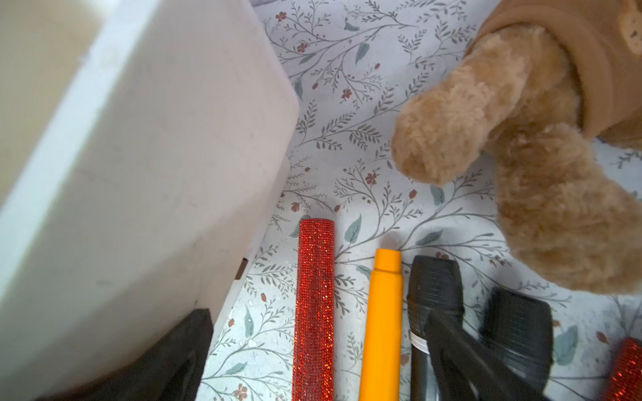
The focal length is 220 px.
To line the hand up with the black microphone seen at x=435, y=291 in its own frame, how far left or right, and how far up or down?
right by 3.8 inches and down by 2.4 inches
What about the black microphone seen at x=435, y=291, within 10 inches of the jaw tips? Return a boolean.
true
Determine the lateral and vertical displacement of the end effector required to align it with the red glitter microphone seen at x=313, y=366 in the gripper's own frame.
left by 0.2 inches and down by 5.3 inches
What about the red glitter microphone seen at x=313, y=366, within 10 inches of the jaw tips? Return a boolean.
true
